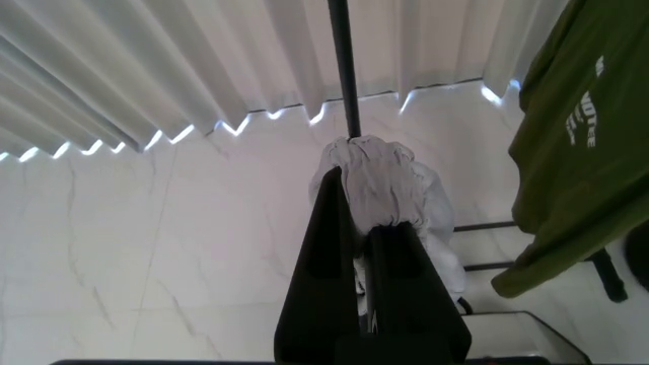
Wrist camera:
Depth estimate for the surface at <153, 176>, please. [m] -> 1.55
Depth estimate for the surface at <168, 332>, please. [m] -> 1.22
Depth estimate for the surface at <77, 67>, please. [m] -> 1.22
